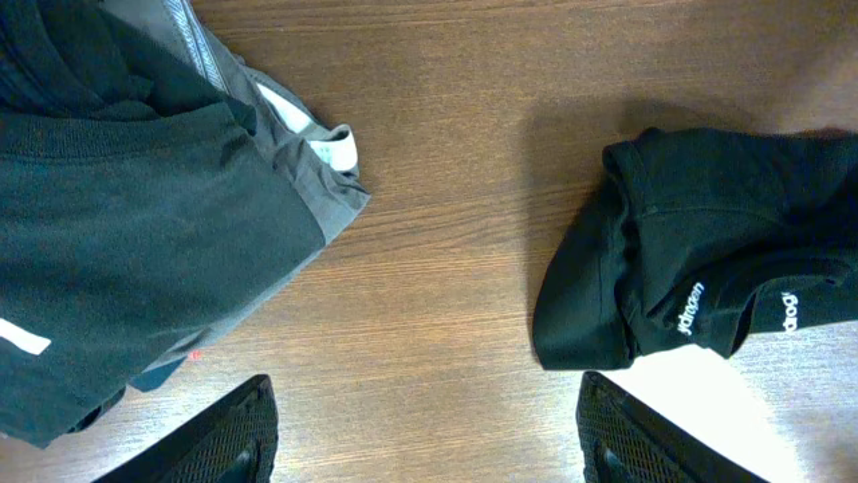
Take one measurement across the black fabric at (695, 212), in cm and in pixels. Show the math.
Actual size ≈ 15.4 cm
Opposite edges: (695, 130), (695, 342)
Size in the image = 342 − 130 = 212 px
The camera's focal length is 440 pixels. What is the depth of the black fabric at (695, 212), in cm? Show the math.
Distance = focal length × actual size / size in the image = 440 × 15.4 / 212 = 32.0 cm
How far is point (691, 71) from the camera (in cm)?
33.5
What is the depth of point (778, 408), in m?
0.375
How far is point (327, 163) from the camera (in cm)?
30.4
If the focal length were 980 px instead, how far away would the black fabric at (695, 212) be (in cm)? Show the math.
Distance = focal length × actual size / size in the image = 980 × 15.4 / 212 = 71.2 cm
